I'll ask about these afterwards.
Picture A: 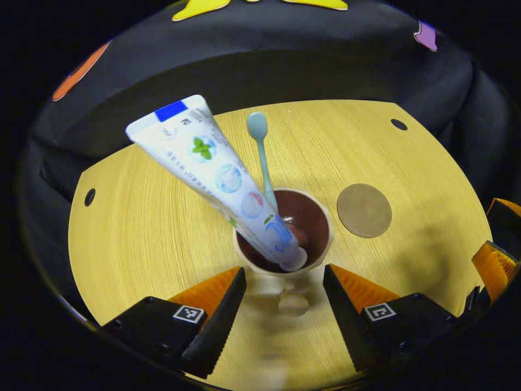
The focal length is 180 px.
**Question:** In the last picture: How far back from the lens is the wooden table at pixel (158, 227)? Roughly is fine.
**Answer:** 21 cm

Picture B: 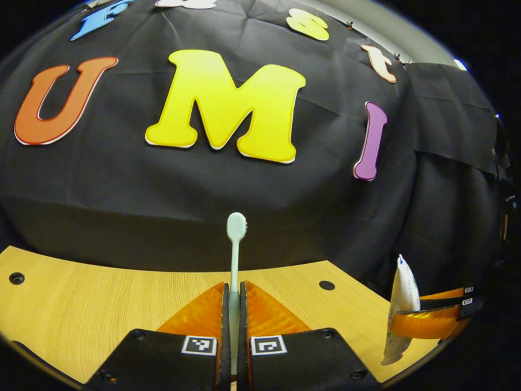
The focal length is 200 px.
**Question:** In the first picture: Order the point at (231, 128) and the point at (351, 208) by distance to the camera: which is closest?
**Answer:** the point at (351, 208)

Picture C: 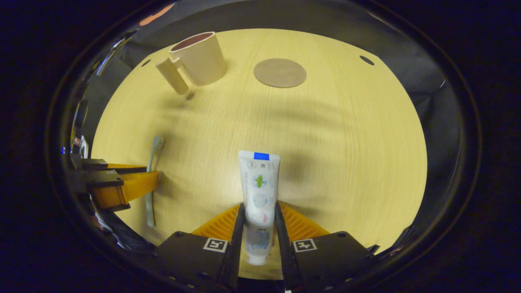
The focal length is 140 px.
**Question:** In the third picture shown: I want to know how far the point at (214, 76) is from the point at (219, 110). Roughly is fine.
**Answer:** 8 cm

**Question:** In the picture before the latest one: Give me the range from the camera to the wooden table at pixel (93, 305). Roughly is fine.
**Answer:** 20 cm

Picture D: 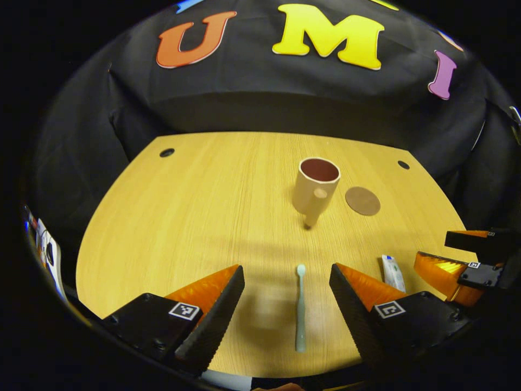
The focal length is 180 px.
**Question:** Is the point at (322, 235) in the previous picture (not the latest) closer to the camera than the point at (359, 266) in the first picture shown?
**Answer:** yes

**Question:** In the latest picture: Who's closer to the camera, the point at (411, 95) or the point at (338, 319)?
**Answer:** the point at (338, 319)

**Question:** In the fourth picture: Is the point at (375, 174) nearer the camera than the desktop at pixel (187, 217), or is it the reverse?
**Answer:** the desktop at pixel (187, 217)

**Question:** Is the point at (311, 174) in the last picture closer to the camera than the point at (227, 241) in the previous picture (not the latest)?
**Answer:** no

